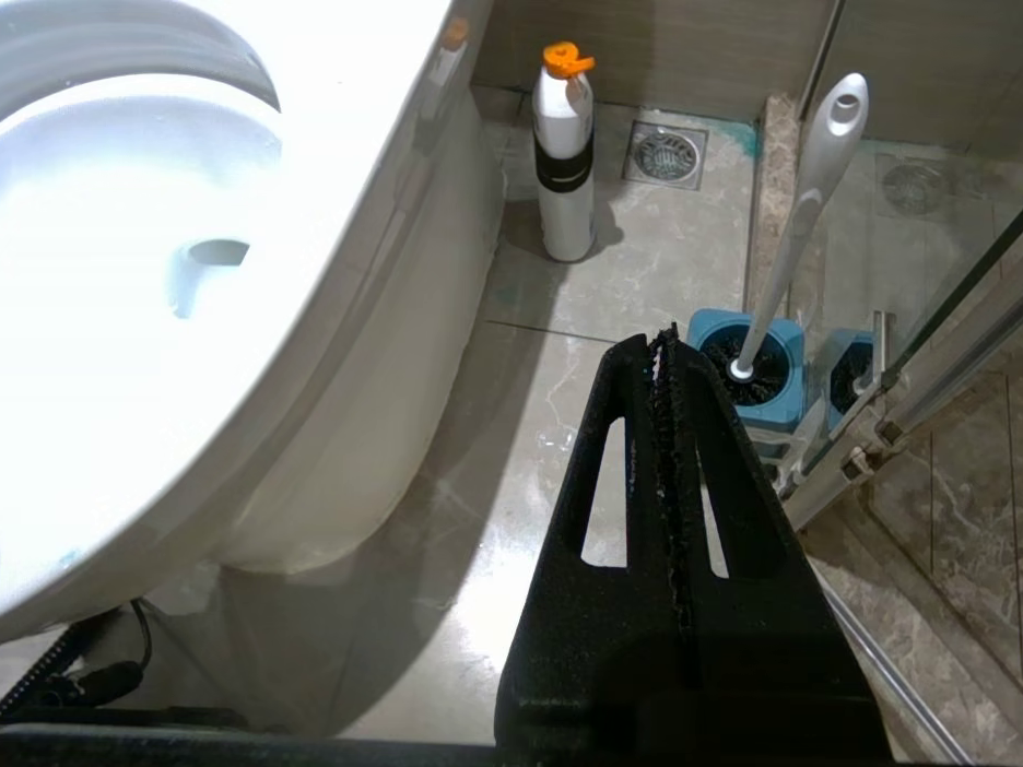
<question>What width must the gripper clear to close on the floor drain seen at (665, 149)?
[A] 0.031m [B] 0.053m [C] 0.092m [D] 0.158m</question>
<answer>C</answer>
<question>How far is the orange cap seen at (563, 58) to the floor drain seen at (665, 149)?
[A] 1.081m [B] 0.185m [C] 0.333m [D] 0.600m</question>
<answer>C</answer>
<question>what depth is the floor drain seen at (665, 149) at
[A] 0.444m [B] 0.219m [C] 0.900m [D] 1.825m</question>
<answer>C</answer>
